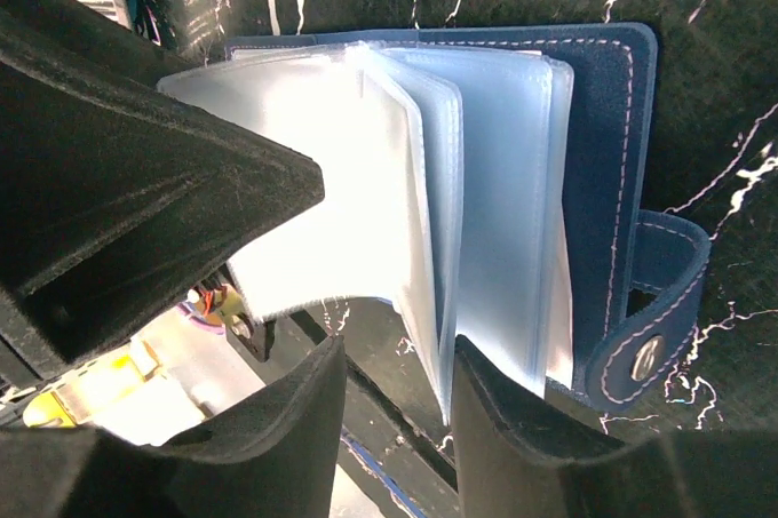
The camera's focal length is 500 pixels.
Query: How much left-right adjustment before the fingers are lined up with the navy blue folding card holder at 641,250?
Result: 2.3 in right
